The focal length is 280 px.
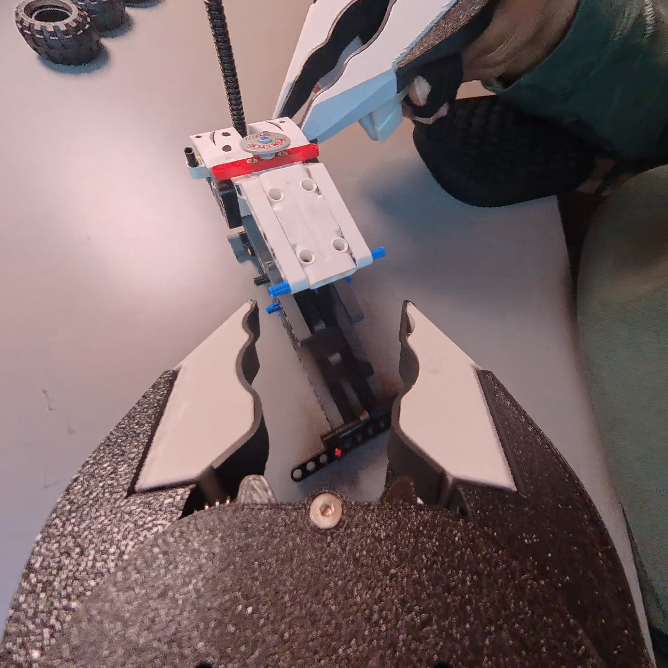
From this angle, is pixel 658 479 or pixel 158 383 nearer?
pixel 158 383

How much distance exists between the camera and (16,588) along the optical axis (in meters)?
0.129

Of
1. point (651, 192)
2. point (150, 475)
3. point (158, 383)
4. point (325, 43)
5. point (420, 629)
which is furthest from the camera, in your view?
point (651, 192)

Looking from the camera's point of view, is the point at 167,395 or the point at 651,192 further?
the point at 651,192

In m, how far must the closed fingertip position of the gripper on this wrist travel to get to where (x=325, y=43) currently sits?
0.144

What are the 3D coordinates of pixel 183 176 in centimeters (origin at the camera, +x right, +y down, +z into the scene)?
(-12.1, -12.7, 22.6)

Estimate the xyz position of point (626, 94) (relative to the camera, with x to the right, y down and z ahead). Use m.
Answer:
(0.235, -0.193, 0.225)

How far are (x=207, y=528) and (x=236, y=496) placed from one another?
0.82 inches

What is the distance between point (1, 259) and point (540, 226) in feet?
1.381

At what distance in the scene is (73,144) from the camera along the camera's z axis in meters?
0.221

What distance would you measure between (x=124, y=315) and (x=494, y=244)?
292 mm

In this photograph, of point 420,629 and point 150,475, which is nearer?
point 420,629

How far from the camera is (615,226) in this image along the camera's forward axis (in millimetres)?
215

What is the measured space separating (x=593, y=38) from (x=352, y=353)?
0.281m

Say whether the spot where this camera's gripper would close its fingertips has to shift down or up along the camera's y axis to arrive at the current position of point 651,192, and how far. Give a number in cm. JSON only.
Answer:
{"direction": "up", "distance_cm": 8.8}

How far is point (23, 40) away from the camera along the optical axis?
25.3cm

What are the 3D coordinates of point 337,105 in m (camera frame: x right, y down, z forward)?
(0.002, -0.125, 0.153)

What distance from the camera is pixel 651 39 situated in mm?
201

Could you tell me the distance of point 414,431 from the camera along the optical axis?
0.236ft

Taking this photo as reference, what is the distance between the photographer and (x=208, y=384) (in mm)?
85

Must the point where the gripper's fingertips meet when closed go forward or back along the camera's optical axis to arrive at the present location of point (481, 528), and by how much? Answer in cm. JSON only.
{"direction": "back", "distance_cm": 10.3}

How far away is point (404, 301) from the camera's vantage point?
0.147m

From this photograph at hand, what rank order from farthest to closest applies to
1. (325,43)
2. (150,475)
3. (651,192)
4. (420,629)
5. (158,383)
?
(651,192)
(325,43)
(158,383)
(150,475)
(420,629)

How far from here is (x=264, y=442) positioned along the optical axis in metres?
0.078

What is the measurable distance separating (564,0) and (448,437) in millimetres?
292

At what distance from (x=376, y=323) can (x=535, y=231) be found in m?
0.187

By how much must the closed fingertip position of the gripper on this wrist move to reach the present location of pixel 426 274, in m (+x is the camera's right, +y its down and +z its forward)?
(0.074, -0.033, 0.073)
